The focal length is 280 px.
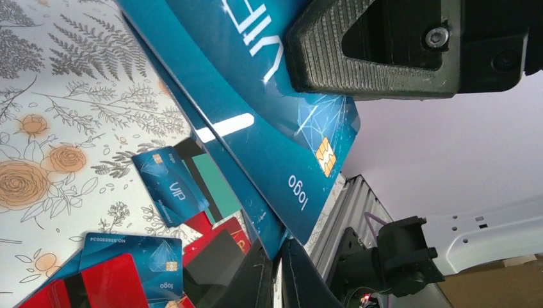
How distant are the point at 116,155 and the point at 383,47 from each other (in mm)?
268

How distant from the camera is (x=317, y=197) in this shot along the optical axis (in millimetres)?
86

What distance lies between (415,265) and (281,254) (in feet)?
1.108

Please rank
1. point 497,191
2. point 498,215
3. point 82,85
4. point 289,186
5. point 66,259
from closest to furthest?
point 289,186
point 66,259
point 82,85
point 498,215
point 497,191

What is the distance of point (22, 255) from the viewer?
0.642ft

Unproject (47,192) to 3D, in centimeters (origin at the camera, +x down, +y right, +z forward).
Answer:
(3.2, -18.4, 22.4)

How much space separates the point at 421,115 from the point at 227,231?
49.7 cm

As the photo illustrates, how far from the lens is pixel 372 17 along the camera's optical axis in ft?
0.363

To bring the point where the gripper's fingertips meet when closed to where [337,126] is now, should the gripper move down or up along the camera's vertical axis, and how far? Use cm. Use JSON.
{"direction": "up", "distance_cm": 4.3}

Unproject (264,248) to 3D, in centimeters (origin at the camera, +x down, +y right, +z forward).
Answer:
(2.7, -0.2, 7.8)

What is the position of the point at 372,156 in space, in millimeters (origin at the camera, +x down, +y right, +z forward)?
(8, 246, 683)

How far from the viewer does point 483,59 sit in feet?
0.334

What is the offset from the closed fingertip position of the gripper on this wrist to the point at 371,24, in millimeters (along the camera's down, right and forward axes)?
(-86, 38, 16)

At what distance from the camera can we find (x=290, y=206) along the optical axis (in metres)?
0.079

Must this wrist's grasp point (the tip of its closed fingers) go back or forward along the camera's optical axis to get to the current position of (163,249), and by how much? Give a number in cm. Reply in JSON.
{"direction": "forward", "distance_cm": 16.8}

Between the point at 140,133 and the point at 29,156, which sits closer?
the point at 29,156

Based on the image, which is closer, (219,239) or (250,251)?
(250,251)

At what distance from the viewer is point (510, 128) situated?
54.1cm

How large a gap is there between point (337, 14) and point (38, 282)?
255 mm

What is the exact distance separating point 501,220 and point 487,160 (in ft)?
1.090

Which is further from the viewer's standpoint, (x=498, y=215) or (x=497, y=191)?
(x=497, y=191)

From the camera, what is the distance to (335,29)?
71 millimetres

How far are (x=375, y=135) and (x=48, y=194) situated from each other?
617 millimetres

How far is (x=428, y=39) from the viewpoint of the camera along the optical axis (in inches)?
3.93

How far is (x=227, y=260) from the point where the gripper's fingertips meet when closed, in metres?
0.241

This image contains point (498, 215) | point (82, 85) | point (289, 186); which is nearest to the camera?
point (289, 186)

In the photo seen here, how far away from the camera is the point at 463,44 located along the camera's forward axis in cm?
10.3
